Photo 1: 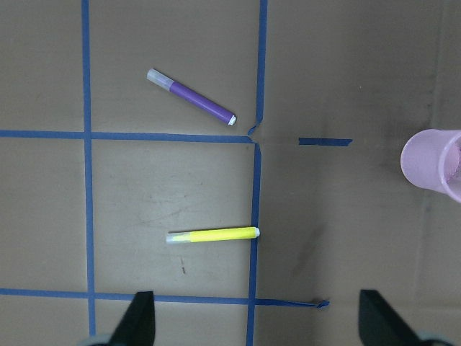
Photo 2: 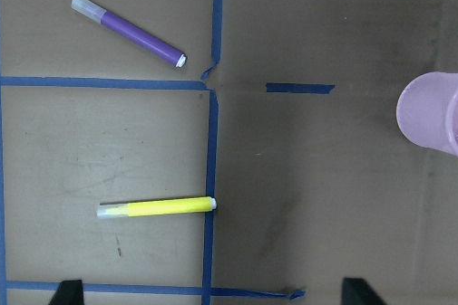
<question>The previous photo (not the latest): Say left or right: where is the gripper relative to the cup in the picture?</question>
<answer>left</answer>
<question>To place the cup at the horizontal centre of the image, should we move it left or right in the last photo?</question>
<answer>left</answer>
